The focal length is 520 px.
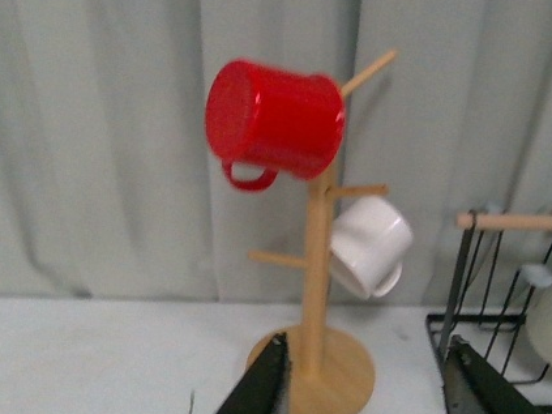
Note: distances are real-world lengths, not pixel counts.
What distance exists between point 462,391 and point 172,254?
48.3 cm

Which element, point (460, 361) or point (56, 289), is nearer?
point (460, 361)

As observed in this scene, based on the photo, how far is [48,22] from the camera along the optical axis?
41.2 cm

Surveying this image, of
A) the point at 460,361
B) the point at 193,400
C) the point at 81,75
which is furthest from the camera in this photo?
the point at 193,400

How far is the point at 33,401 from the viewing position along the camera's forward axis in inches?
18.96

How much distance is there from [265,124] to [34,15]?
0.221 metres

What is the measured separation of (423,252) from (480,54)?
20.6 centimetres

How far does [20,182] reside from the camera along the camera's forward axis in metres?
0.511

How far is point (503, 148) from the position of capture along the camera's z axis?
466 millimetres

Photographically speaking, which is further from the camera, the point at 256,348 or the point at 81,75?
the point at 256,348

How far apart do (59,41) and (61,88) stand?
39 mm

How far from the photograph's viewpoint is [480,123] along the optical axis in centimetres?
45.3

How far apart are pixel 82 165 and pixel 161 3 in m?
0.163

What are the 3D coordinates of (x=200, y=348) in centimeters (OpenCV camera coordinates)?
(-7.7, 14.5, 53.6)

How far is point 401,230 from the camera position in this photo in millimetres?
440

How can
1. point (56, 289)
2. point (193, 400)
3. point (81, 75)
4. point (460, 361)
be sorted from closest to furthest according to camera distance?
point (460, 361) → point (81, 75) → point (193, 400) → point (56, 289)

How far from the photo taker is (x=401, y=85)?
421mm

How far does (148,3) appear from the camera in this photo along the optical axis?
1.338ft

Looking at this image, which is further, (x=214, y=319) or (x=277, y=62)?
(x=214, y=319)

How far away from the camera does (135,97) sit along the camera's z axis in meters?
0.448

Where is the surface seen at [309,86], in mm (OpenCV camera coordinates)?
(22, -76, 334)

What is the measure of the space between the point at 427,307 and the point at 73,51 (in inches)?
17.28

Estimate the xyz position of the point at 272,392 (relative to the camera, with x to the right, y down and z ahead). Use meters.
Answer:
(-0.001, 0.029, 0.080)
